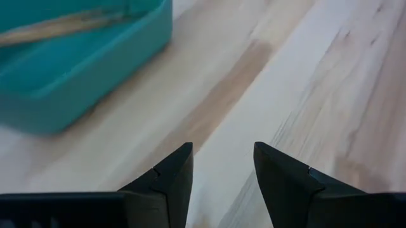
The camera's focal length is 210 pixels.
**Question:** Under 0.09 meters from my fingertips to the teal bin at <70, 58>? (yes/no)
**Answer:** no

